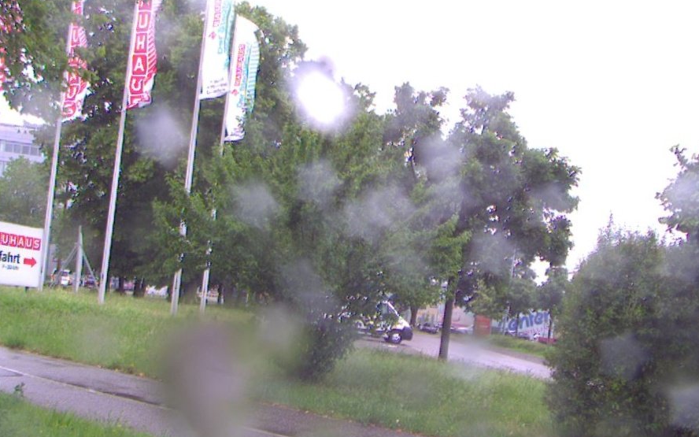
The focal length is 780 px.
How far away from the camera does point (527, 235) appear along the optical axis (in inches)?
724

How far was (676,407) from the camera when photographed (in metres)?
8.85

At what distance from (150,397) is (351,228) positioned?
425 cm

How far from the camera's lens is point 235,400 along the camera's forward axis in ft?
37.1

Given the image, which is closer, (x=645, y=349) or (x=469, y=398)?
(x=645, y=349)

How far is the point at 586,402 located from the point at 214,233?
645 cm

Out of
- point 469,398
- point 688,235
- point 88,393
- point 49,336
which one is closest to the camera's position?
point 688,235

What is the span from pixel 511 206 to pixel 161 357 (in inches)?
374

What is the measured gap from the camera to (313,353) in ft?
44.4

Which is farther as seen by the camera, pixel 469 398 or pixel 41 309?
pixel 41 309

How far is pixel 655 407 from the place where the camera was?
30.0 ft

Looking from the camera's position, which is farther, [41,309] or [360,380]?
[41,309]

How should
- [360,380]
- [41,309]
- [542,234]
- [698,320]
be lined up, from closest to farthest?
[698,320] → [360,380] → [542,234] → [41,309]

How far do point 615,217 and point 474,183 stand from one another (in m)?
7.45

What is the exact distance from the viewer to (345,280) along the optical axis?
1361 centimetres

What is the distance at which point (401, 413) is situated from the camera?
34.2 ft

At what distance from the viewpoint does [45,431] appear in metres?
6.91

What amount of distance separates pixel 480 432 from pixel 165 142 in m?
39.1

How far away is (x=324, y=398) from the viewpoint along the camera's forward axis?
11858mm

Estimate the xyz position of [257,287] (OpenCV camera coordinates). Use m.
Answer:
(-1.55, 1.14, 13.09)

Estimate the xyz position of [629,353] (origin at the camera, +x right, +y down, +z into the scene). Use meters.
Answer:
(3.49, 1.61, 9.49)

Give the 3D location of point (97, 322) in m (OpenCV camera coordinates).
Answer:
(-5.87, 2.33, 18.07)

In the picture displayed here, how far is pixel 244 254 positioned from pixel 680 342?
6.35 m
